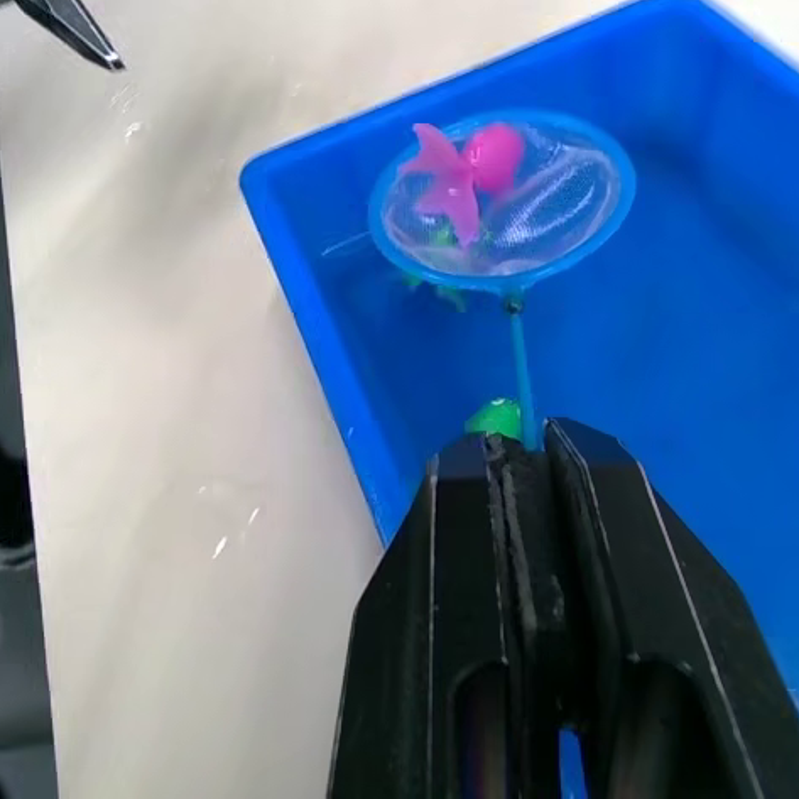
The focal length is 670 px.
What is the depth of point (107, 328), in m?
0.31
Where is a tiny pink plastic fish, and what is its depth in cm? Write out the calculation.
Location: (489, 161)
Edges: (424, 212), (482, 128)
Apparent size = √((482 − 424)² + (212 − 128)²) = 102 px
Real size ≈ 3.1 cm
Distance from the camera = focal length × real size / apparent size = 670 × 3.1 / 102 = 20.4 cm
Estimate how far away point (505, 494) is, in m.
0.07
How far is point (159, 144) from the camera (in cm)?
37.6
